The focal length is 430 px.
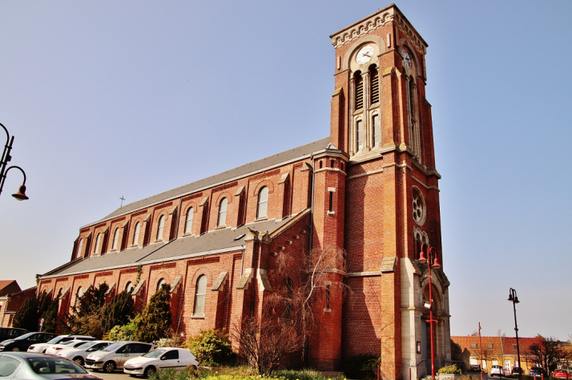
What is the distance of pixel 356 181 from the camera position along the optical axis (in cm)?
2675

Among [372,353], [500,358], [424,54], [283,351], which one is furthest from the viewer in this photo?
[500,358]

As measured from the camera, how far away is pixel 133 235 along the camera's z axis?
43238 millimetres

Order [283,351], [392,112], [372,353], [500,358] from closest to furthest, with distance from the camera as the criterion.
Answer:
[283,351] → [372,353] → [392,112] → [500,358]

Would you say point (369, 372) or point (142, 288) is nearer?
point (369, 372)

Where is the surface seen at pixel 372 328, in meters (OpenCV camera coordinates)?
(4.56, 7.34, 22.74)

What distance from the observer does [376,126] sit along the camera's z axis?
27807 mm

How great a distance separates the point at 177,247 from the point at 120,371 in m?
13.6

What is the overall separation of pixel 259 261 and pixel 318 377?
7.96 m

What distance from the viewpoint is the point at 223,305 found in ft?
79.1

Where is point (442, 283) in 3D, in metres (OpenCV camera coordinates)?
(9.63, 5.76, 26.40)

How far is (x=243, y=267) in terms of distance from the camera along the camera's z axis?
2346 cm

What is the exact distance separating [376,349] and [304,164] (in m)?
11.6

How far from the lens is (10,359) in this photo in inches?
376

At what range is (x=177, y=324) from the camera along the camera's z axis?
1052 inches

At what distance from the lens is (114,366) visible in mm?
19697

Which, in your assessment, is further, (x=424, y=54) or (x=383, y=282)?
(x=424, y=54)

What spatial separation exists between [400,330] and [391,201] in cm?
695

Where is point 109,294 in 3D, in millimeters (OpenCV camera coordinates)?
(-14022, 8333, 34003)

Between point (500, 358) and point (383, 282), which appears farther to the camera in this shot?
point (500, 358)

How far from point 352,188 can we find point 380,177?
6.23 ft

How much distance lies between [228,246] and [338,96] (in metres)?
12.8

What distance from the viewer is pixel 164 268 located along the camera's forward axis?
30.4m
